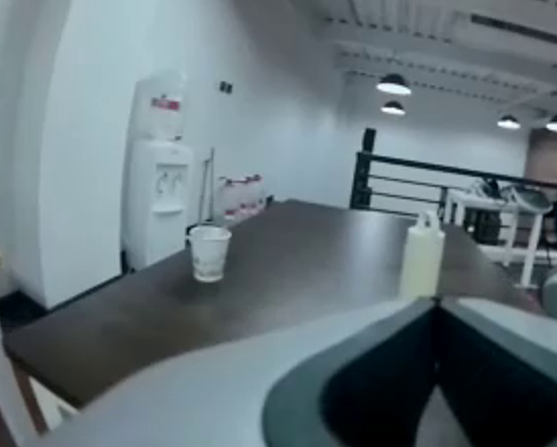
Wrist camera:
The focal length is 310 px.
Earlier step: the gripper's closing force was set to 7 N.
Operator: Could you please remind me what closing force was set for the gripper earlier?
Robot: The gripper's closing force was set to 7 N.
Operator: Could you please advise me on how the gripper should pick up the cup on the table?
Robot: Grip it gently around the sides and keep it upright, so it isn't crushed and nothing inside can spill.
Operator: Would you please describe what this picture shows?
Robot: A gripper is in front of a dark table holding a white cup and a pale yellowish bottle, in a white-walled room with a water dispenser and hanging lamps.
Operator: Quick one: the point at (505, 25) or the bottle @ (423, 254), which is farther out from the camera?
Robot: the point at (505, 25)
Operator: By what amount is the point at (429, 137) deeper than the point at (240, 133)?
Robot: roughly 140 cm
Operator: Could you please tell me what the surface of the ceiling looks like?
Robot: Ridged, with parallel lines
